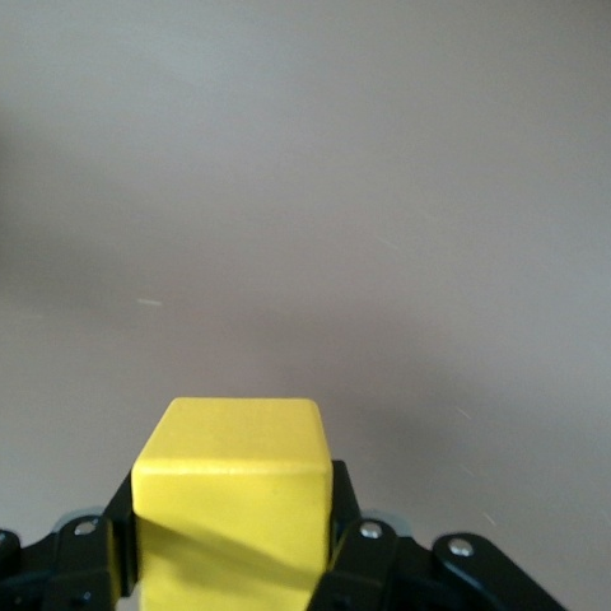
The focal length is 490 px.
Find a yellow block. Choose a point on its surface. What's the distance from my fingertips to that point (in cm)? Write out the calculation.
Where the fingertips would meet: at (244, 486), depth ≈ 16.4 cm
Yellow block: at (232, 474), depth ≈ 12.8 cm
Ahead = object depth - fingertip depth = 12.8 - 16.4 = -3.6 cm
Right of the fingertips ≈ -0.1 cm
Down from the fingertips ≈ -1.6 cm
Total distance = sqrt(ahead^2 + right^2 + down^2) = sqrt((-3.6)^2 + (-0.1)^2 + (-1.6)^2) = 3.9 cm
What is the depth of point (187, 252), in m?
0.388
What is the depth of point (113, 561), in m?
0.114
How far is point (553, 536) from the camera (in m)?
0.412
